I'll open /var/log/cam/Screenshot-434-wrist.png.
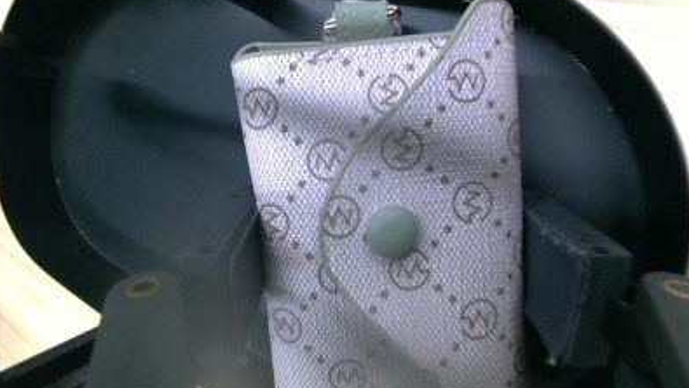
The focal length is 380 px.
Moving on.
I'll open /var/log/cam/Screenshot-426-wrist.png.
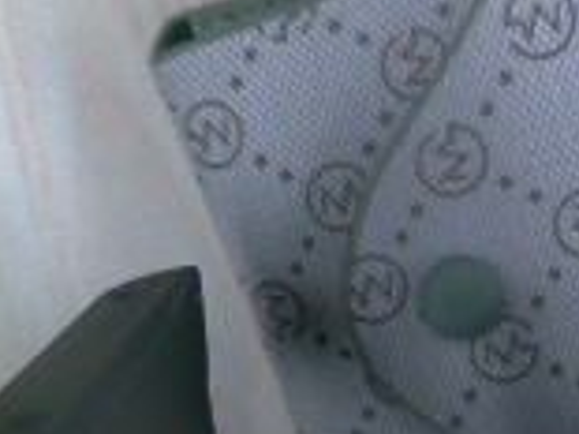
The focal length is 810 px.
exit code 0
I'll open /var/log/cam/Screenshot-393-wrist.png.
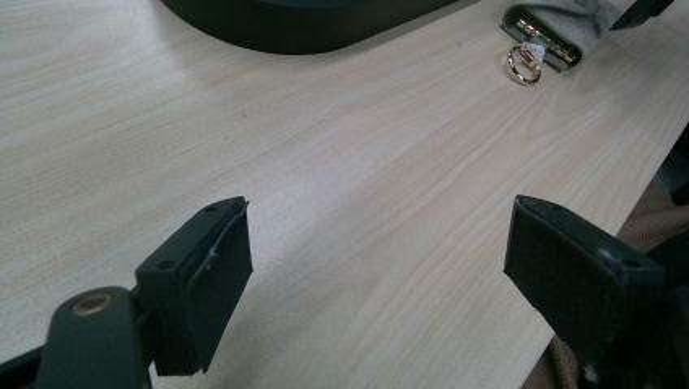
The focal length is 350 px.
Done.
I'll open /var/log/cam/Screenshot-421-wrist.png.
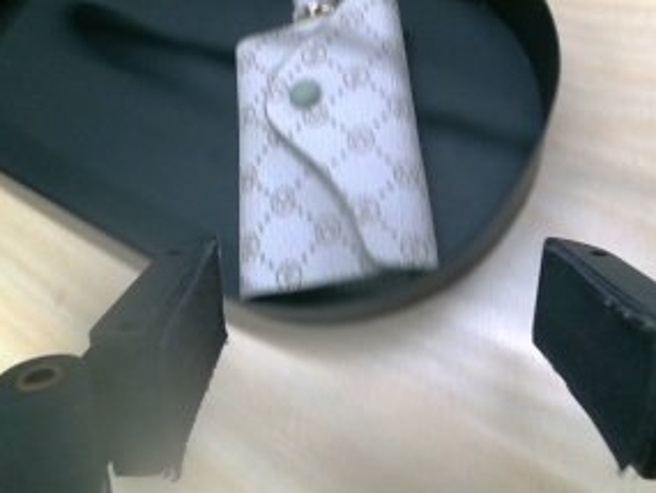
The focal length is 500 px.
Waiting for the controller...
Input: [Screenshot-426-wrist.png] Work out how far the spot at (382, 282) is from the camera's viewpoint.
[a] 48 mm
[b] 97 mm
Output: [b]
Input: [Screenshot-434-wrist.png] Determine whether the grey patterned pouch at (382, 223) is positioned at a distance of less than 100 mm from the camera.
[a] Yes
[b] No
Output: [a]
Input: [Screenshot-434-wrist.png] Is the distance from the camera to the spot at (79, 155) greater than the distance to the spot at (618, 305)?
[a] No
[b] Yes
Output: [b]
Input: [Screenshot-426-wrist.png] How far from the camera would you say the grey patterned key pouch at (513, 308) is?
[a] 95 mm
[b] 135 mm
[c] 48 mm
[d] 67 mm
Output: [a]
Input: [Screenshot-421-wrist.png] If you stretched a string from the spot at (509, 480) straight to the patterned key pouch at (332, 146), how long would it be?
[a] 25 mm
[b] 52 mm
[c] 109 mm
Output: [c]
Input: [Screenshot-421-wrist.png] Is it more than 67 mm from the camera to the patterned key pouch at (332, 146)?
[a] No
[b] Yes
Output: [b]
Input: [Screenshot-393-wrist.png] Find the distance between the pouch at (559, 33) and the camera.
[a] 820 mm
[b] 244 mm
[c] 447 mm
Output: [b]
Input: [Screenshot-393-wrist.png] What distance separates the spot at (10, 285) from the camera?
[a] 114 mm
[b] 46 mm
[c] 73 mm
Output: [a]
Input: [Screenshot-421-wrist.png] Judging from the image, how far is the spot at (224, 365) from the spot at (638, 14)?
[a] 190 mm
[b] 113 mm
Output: [a]
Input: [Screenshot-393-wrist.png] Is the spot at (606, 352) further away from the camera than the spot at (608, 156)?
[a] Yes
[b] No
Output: [b]
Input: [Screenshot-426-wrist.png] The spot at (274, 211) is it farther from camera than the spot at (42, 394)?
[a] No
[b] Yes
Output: [b]
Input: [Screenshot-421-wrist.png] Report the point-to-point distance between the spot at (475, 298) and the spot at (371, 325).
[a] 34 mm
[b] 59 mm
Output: [a]
